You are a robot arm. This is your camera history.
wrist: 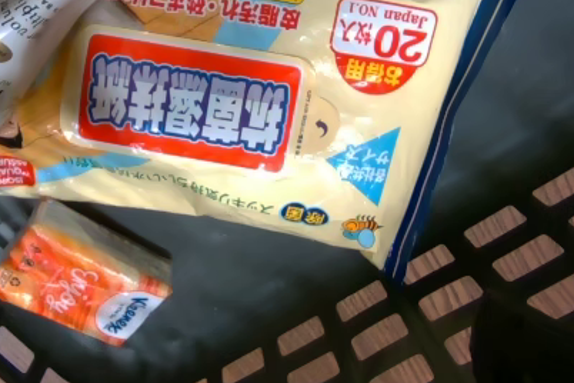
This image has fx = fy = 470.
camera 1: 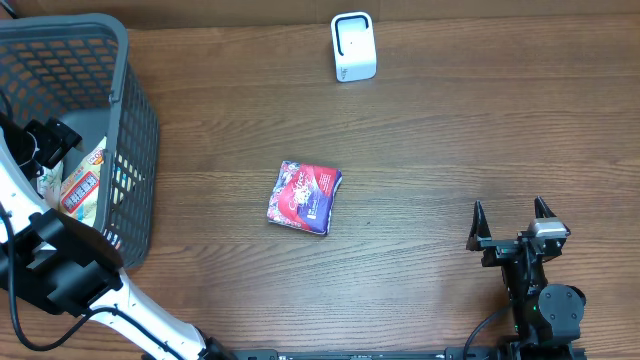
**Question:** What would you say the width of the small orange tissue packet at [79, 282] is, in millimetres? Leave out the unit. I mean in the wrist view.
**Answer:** 52

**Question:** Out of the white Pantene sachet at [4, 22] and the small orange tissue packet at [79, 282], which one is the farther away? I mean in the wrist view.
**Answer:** small orange tissue packet

